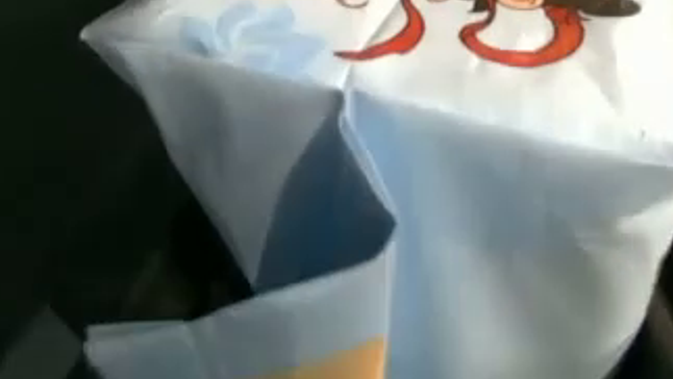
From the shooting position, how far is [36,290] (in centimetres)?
20.5

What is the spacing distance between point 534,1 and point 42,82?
20.7 centimetres

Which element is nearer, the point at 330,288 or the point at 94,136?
the point at 330,288

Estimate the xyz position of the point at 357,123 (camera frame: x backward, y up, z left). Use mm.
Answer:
(-72, 7, -2)

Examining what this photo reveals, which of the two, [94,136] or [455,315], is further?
[94,136]

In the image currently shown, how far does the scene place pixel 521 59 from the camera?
0.251ft

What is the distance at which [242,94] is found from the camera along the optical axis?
0.237 feet

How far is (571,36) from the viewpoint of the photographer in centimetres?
7.9

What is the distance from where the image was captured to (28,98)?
9.44 inches

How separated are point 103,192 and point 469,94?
0.179 metres

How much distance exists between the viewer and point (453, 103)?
71mm

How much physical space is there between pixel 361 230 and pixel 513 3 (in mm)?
35

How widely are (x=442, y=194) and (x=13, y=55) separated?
22.3 centimetres

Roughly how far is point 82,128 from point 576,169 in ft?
0.666

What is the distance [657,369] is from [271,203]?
5.1cm

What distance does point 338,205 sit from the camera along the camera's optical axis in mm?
77

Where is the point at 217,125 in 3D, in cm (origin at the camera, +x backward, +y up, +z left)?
(-7.6, 0.7, 1.3)

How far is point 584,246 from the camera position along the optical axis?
7.1 centimetres

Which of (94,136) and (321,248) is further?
(94,136)

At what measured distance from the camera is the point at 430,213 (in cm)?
7.5

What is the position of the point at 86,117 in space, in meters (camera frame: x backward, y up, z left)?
(-0.240, 0.025, 0.088)
